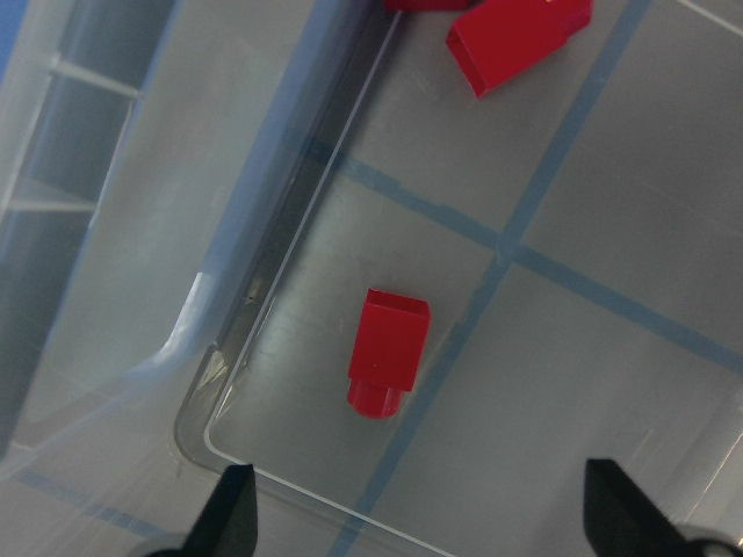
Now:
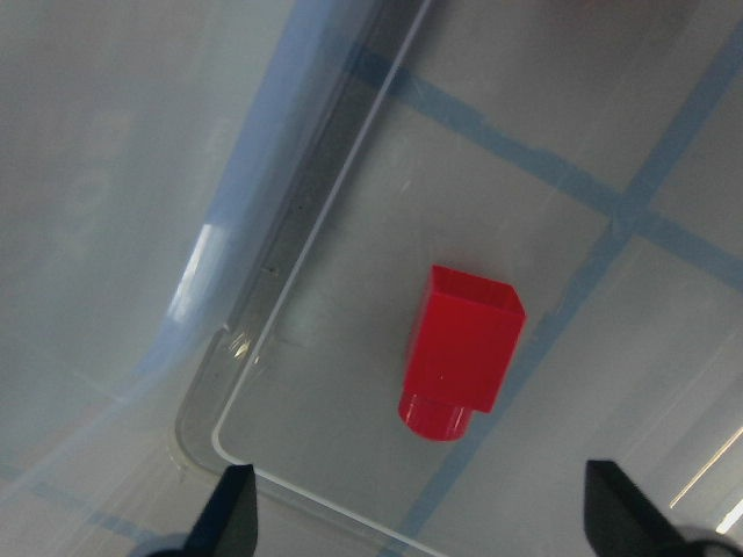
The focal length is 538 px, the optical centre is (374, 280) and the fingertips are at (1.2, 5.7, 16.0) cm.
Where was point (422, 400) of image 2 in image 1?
[363, 386]
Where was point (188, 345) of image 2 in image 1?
[185, 357]
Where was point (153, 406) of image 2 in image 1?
[157, 410]
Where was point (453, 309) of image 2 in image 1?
[381, 315]
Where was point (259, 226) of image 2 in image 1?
[241, 265]
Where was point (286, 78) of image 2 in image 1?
[260, 161]
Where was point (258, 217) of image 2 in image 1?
[240, 258]
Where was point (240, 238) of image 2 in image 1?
[227, 273]
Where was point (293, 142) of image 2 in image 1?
[265, 203]
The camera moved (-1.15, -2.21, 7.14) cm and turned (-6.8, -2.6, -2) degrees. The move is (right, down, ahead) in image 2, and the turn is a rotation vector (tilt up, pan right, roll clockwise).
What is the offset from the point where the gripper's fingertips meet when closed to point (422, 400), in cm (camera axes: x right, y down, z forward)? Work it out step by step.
Same point in image 1: (363, 386)
Lens distortion: small
Without the rotation = (363, 386) rotated by (6.8, 2.6, 2) degrees = (385, 321)
Shift in y = 321 − 400 = -79 px
Pixels from centre = 321 − 280 = 41 px
Depth = (focal length × move down − pixels from centre × move ahead) ÷ shift = (538 × (-2.21) − 41 × 7.14) ÷ (-79) = (-1188.98 − 292.74) ÷ (-79) = -1481.72 ÷ (-79) = 18.8 cm
Right of the camera = (x − centre x) × depth ÷ focal length = (422 − 374) × 18.8 ÷ 538 = 1.7 cm
Down from the camera = (y − centre y) × depth ÷ focal length = (400 − 280) × 18.8 ÷ 538 = 4.2 cm
Offset = (right, down, depth) − fingertips = (1.7, 4.2, 18.8) − (1.2, 5.7, 16.0) = (0.5, -1.5, 2.8) cm
Between the fingers? no
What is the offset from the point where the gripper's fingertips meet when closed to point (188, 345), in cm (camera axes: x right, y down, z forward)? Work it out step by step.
Same point in image 1: (185, 357)
Lens distortion: small
Without the rotation = (185, 357) rotated by (6.8, 2.6, 2) degrees = (212, 286)
Shift in y = 286 − 345 = -59 px
Pixels from centre = 286 − 280 = 6 px
Depth = (focal length × move down − pixels from centre × move ahead) ÷ shift = (538 × (-2.21) − 6 × 7.14) ÷ (-59) = (-1188.98 − 42.84) ÷ (-59) = -1231.82 ÷ (-59) = 20.9 cm
Right of the camera = (x − centre x) × depth ÷ focal length = (188 − 374) × 20.9 ÷ 538 = -7.2 cm
Down from the camera = (y − centre y) × depth ÷ focal length = (345 − 280) × 20.9 ÷ 538 = 2.5 cm
Offset = (right, down, depth) − fingertips = (-7.2, 2.5, 20.9) − (1.2, 5.7, 16.0) = (-8.4, -3.2, 4.9) cm
Between the fingers? no
